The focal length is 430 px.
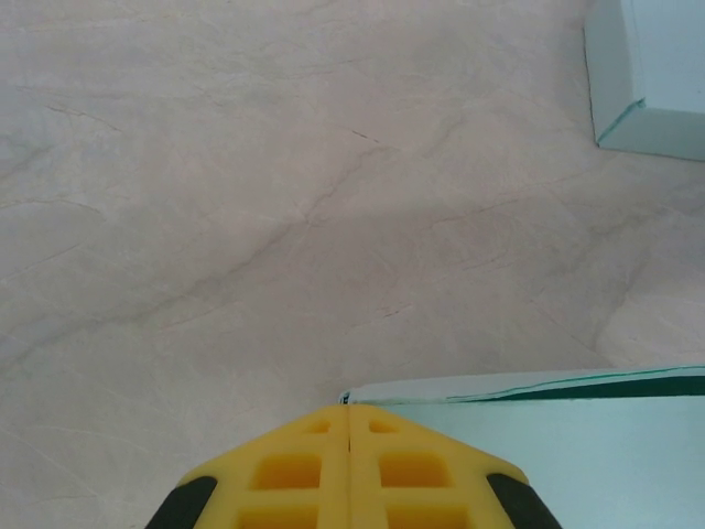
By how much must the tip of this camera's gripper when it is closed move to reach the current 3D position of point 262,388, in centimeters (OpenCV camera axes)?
(-4.4, 2.8, 13.0)

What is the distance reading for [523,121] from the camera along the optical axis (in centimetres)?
28.3

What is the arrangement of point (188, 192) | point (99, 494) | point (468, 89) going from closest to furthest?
point (99, 494)
point (188, 192)
point (468, 89)

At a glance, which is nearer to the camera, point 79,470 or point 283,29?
point 79,470

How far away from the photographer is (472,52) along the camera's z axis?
0.298 m

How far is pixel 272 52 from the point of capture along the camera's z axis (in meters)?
0.289

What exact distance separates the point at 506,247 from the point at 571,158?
0.080 meters

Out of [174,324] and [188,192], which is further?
[188,192]

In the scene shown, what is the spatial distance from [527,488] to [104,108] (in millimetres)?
303

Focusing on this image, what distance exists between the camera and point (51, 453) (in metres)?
0.208

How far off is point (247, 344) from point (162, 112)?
6.17 inches

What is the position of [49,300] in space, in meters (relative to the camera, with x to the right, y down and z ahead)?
(-0.160, 0.019, 0.231)

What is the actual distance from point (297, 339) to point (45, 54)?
0.250 meters

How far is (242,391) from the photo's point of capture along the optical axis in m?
0.222

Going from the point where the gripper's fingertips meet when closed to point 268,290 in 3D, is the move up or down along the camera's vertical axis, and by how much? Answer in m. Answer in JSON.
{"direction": "up", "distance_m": 0.022}

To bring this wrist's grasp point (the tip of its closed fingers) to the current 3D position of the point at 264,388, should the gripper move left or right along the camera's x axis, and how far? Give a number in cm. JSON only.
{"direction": "left", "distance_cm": 4.3}

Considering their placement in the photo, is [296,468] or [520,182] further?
[520,182]

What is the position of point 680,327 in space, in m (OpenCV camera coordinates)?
(0.191, 0.035, 0.245)

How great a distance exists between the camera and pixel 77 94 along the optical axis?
0.271 metres

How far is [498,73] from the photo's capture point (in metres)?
0.294

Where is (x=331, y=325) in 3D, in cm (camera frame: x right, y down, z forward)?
(-0.8, 3.2, 23.5)

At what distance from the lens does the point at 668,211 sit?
26.8cm

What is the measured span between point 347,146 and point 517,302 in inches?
5.42

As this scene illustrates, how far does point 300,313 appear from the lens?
0.236 meters

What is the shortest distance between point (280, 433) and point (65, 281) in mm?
212

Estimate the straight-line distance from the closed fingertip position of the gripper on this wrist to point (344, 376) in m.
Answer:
0.136

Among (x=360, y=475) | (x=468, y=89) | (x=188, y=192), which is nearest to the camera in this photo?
(x=360, y=475)
